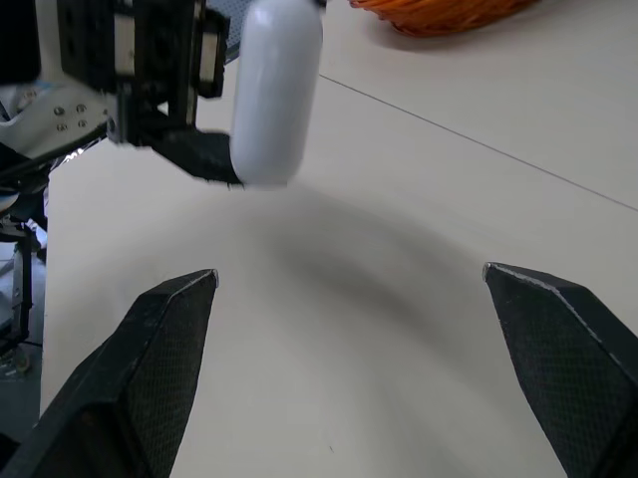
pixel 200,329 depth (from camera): 0.089 metres.
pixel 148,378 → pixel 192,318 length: 0.022 metres.
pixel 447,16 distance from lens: 0.434 metres.
